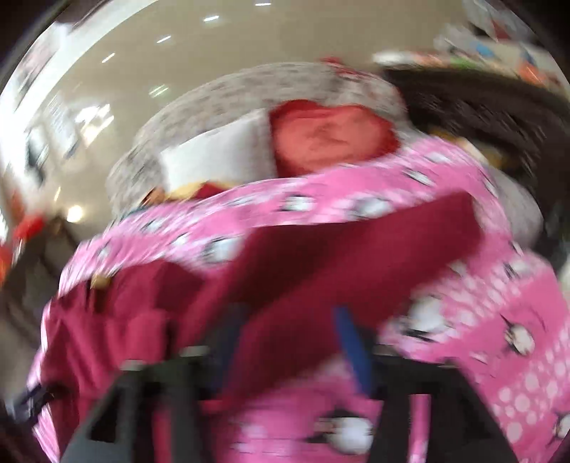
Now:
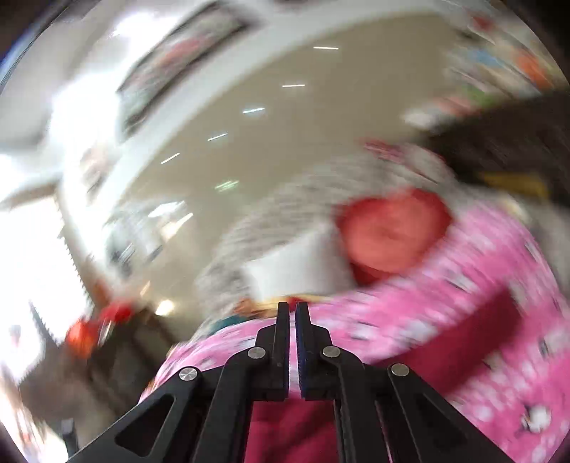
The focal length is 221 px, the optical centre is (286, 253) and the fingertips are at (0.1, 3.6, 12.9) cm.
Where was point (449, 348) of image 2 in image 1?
[408, 227]
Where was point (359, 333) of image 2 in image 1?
[295, 205]
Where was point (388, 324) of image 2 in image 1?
[335, 197]
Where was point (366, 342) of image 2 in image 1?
[301, 212]
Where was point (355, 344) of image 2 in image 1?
[287, 216]
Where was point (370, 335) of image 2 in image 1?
[308, 206]
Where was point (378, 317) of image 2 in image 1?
[322, 190]
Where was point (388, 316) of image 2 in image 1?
[335, 190]
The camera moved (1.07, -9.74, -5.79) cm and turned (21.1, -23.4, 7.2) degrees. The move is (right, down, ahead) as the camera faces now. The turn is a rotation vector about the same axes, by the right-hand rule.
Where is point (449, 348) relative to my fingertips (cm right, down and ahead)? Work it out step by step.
Same point in image 1: (408, 227)
Lens distortion: too large to triangulate
Estimated depth: about 20.0 cm
Right of the camera: about 20.3 cm
Down from the camera: about 11.9 cm
Offset = (right, down, depth) - fingertips = (20.3, 11.9, 20.0) - (0.1, 3.6, 12.9) = (20.2, 8.3, 7.1) cm
Between the fingers? no
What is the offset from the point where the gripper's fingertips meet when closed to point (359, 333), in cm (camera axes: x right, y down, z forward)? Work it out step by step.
Same point in image 1: (295, 205)
Lens distortion: too large to triangulate
Estimated depth: about 32.7 cm
Right of the camera: about 11.9 cm
Down from the camera: about 13.1 cm
Offset = (right, down, depth) - fingertips = (11.9, 13.1, 32.7) - (0.1, 3.6, 12.9) = (11.8, 9.5, 19.8) cm
Between the fingers? no
